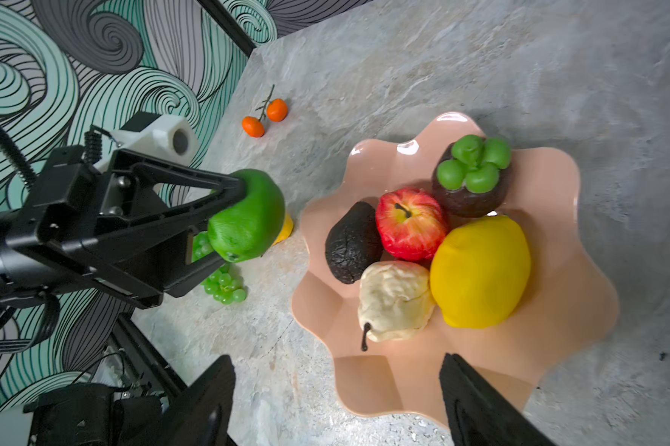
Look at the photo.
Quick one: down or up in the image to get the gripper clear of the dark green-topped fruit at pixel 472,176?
down
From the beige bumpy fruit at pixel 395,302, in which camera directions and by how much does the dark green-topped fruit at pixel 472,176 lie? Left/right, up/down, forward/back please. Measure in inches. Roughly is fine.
right by 2, up by 3 and back by 1
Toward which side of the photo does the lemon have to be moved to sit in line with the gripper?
left
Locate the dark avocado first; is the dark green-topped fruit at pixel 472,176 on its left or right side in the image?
right
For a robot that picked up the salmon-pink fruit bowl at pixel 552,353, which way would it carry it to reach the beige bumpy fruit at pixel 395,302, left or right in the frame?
left
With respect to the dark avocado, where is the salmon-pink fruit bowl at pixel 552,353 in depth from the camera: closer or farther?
closer
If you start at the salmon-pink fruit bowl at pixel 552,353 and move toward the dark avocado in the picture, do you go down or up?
up
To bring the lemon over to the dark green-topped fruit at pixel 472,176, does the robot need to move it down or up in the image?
up
